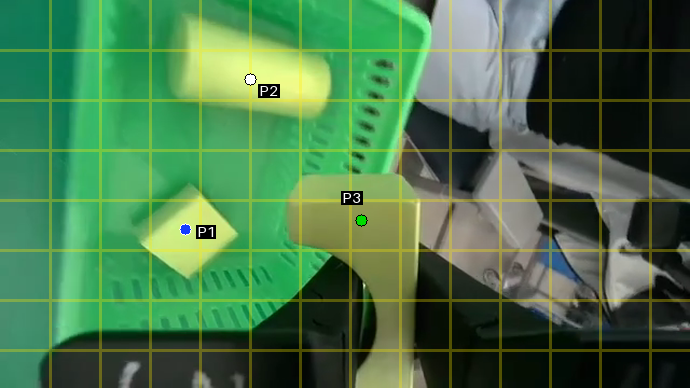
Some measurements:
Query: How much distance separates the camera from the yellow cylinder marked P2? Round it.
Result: 13 centimeters
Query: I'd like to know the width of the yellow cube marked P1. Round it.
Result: 3 centimeters
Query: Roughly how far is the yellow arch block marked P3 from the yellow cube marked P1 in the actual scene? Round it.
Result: 10 centimeters
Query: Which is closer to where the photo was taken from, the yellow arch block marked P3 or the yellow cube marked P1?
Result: the yellow arch block
